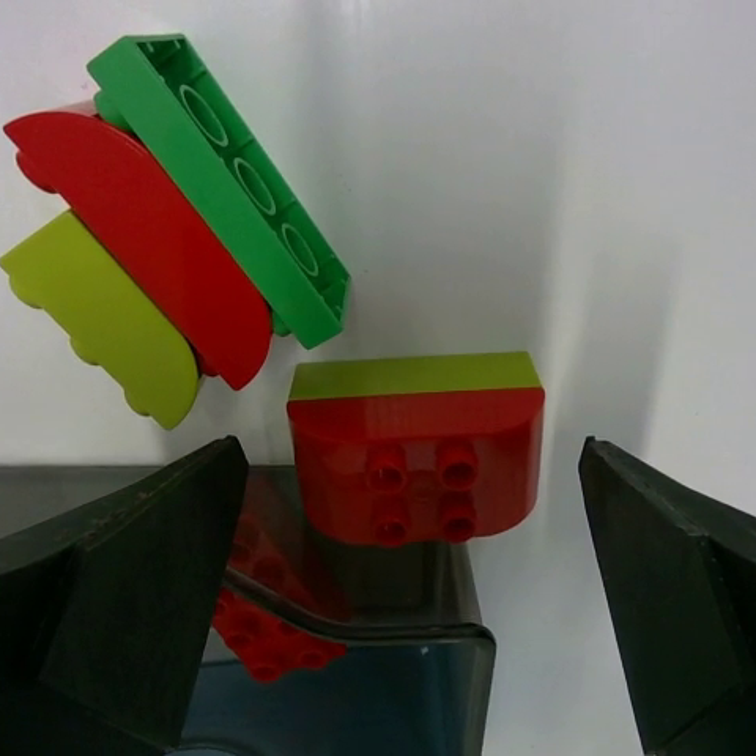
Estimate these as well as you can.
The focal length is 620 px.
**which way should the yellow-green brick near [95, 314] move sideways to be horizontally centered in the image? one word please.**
right

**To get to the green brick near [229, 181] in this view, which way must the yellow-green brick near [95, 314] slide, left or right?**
right

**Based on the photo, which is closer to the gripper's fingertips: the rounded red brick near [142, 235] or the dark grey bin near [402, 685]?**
the rounded red brick

